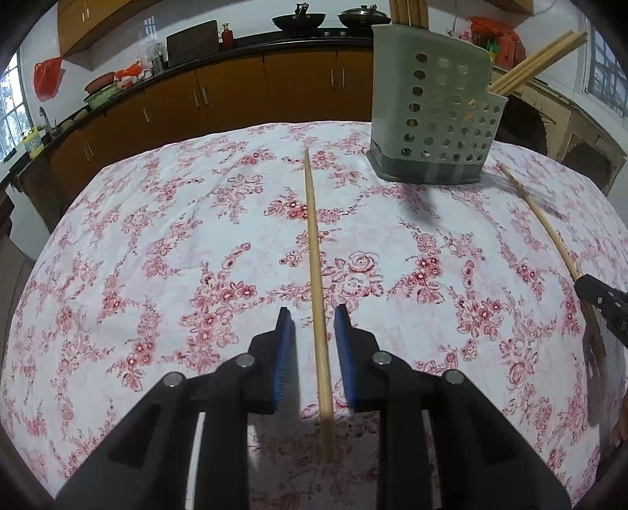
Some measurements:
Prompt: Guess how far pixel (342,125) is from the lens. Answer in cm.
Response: 29.5

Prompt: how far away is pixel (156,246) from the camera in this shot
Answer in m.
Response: 0.171

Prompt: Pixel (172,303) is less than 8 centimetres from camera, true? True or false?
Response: False.

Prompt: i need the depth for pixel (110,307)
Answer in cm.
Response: 13.4

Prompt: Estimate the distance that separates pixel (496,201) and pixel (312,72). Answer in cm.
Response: 120.9

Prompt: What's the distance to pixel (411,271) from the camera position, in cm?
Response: 14.7

